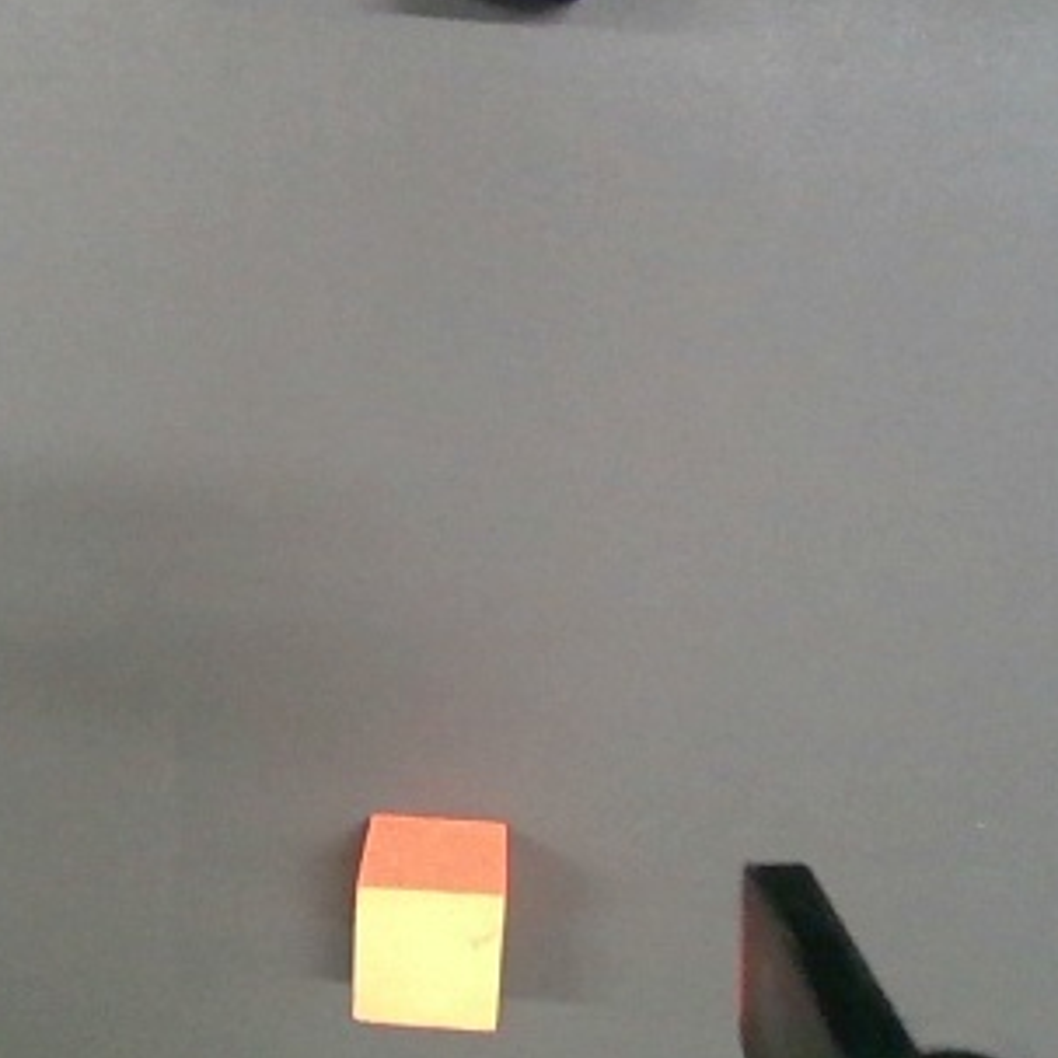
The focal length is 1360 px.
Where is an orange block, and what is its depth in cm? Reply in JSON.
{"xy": [427, 920], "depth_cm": 54.7}
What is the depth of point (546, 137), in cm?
53.7
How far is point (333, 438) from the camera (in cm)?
56.9
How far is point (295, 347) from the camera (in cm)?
56.2
